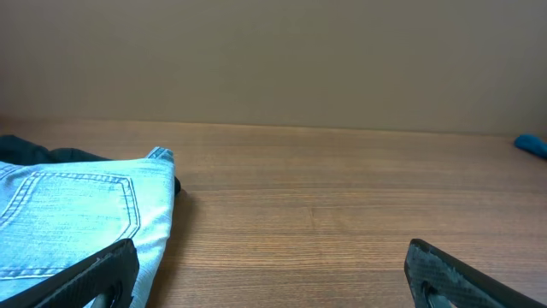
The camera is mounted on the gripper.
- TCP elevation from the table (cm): 17.6
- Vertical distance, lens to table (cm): 25.2
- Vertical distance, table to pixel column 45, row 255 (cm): 4.8
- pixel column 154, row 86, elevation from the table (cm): 7.8
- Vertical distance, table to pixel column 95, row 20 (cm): 19.5
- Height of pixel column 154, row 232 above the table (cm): 4.2
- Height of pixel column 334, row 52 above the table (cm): 16.5
